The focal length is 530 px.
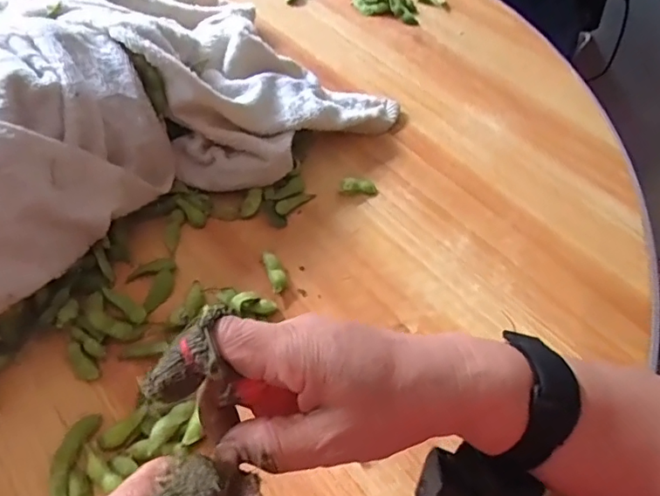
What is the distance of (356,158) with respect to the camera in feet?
1.656

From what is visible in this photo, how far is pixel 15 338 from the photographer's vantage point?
347 mm

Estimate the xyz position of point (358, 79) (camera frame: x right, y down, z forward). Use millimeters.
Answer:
(31, -185, 580)

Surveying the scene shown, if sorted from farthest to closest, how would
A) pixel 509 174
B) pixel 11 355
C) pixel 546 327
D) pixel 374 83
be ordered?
pixel 374 83, pixel 509 174, pixel 546 327, pixel 11 355

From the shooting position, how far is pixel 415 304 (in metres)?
0.407

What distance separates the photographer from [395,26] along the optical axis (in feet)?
2.138

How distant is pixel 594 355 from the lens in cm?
38.4

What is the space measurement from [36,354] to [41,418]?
0.045 m

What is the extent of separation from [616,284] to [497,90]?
0.268m

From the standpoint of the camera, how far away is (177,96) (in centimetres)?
41.1

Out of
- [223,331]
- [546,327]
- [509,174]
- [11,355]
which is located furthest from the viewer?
[509,174]

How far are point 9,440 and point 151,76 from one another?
27.2 cm

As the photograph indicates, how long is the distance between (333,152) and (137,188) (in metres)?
0.194

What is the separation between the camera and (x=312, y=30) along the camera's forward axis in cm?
63.9

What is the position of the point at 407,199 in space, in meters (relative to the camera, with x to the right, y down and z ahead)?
(0.069, -0.043, 0.473)

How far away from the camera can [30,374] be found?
34.2 cm

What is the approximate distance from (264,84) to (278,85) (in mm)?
22

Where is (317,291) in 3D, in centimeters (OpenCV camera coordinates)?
(-1.0, 3.3, 40.5)

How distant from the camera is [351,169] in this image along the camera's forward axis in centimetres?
49.2

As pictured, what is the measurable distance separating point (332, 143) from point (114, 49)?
20.8cm

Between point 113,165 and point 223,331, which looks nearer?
point 223,331

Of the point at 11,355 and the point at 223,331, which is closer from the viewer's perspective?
the point at 223,331

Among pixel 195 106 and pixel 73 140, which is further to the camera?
pixel 195 106
